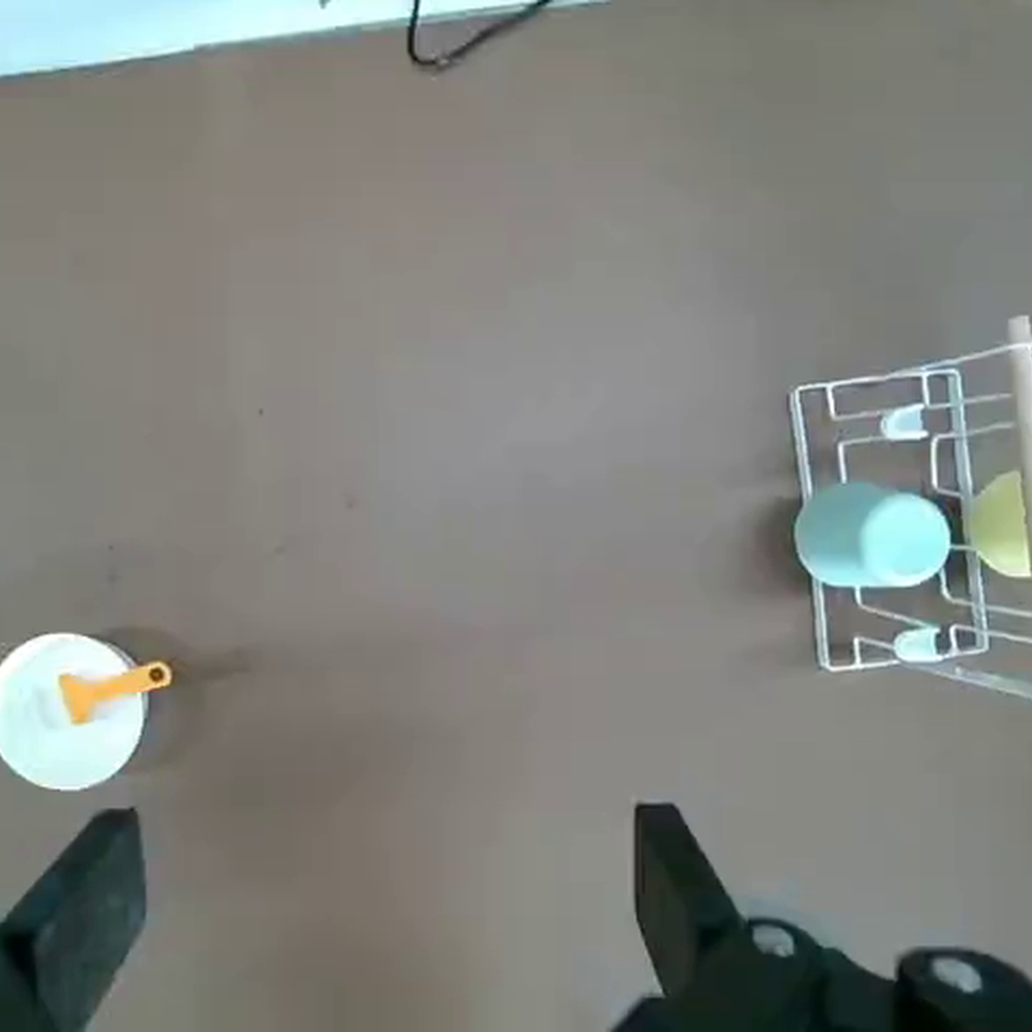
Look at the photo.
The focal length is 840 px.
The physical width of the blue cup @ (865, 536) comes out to 7 cm.
